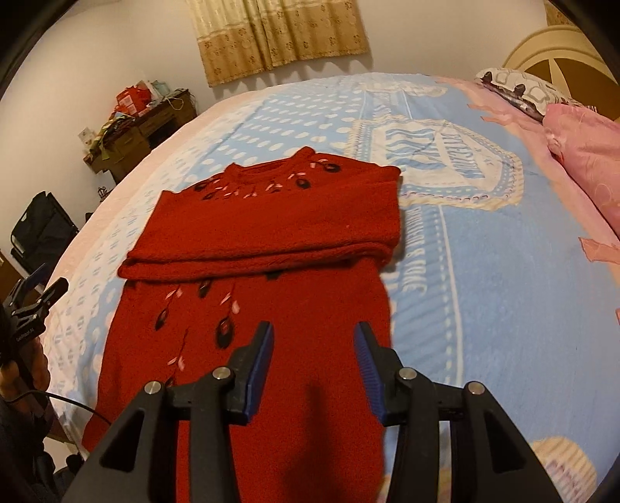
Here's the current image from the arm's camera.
- Please report the distance between the lens and pixel column 245, row 338. Roughly is fine.
- 193 millimetres
- Please report the distance between the lens and pixel column 405, row 192. Roughly is fine.
- 282 millimetres
- Please report the distance between the lens and pixel column 296, row 105. Roughly is fine.
- 639 millimetres
- Please report the distance between the lens and pixel column 316, row 85. Roughly is fine.
- 846 millimetres
- Please report the distance between the lens and pixel column 310, row 421. Roughly is fine.
- 136 millimetres
- Please report the distance between the lens and pixel column 508, row 186. Roughly is fine.
- 249 millimetres
- Tell me how far into the scene pixel column 436, row 167 sits, measured from the camera. Roughly is fine.
- 300 millimetres
